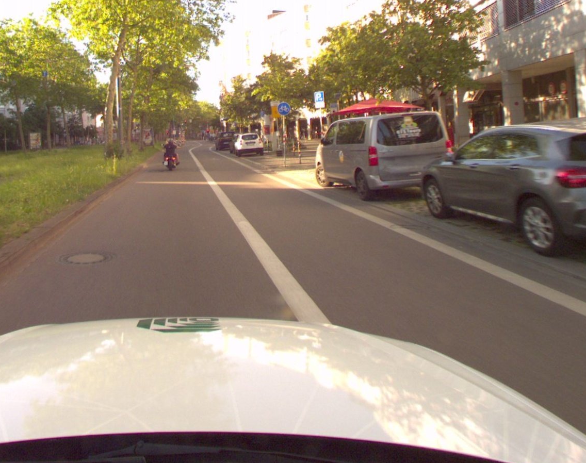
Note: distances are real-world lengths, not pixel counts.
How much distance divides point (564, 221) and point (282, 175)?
1439 centimetres

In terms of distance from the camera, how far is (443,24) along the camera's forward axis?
71.6ft

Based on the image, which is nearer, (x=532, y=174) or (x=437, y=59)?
(x=532, y=174)

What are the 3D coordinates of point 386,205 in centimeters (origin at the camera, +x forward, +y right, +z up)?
(1169, 187, 61)

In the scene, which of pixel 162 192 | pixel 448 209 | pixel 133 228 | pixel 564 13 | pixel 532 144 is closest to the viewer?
pixel 532 144

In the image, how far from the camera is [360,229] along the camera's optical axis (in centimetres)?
861

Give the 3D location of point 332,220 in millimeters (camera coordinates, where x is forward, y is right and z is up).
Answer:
(9317, 613, 217)

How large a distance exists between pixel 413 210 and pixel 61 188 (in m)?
8.24

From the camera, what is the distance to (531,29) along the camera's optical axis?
72.8 ft

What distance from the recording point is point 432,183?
934 centimetres

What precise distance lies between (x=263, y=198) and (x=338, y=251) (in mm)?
5913

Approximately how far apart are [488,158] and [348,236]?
7.15ft

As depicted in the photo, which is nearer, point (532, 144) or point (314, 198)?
point (532, 144)

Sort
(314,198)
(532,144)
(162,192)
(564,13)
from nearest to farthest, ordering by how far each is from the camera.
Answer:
(532,144) → (314,198) → (162,192) → (564,13)

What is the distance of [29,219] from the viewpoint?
758 centimetres

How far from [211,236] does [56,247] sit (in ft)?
7.53

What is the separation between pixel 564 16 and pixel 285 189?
505 inches

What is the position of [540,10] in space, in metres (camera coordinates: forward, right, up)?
(21.62, 9.64, 8.82)

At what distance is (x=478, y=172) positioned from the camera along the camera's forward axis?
7792 millimetres

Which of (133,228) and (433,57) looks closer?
(133,228)

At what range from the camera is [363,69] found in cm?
2120

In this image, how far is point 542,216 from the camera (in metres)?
6.71

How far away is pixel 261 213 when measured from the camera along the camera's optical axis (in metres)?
10.2
